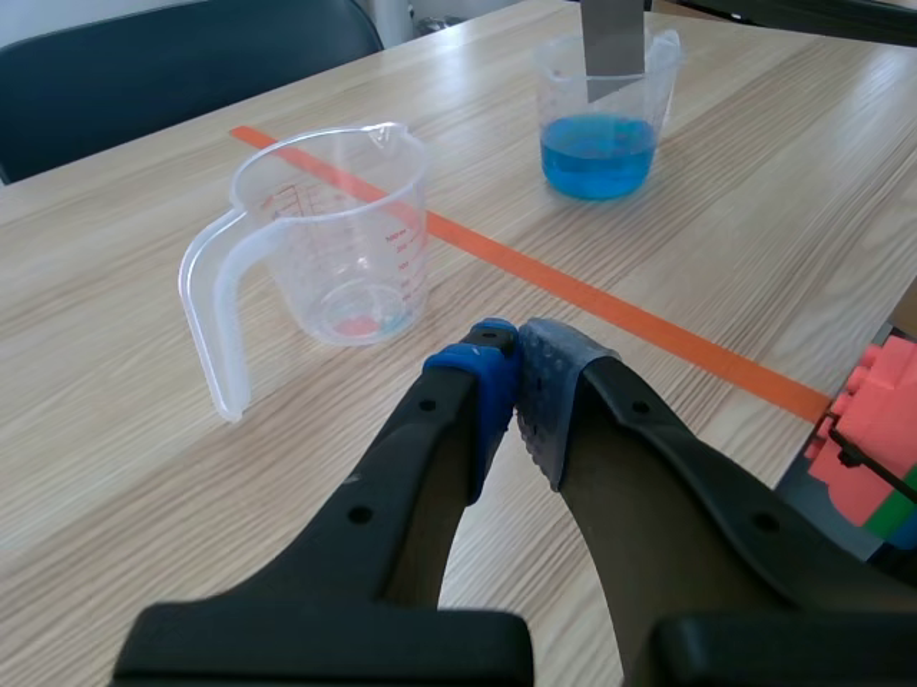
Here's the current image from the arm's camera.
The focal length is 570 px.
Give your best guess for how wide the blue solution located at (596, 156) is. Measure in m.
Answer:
About 0.074 meters, judging by the image.
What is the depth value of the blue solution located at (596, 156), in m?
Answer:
Approximately 0.364 meters.
